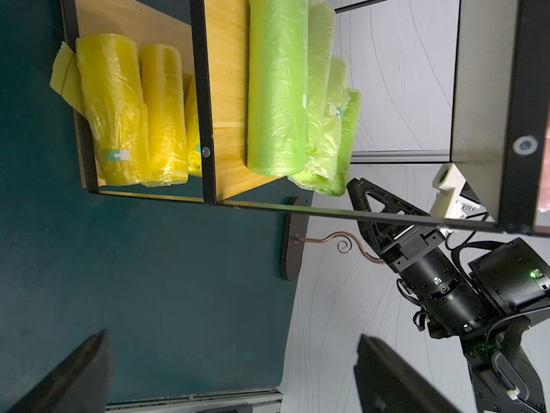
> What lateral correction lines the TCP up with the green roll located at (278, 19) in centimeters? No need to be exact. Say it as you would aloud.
right by three centimetres
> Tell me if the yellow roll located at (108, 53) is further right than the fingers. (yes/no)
no
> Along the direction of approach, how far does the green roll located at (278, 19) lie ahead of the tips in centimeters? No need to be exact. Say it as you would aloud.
eighteen centimetres
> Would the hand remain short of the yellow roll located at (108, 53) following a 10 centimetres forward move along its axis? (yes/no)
yes
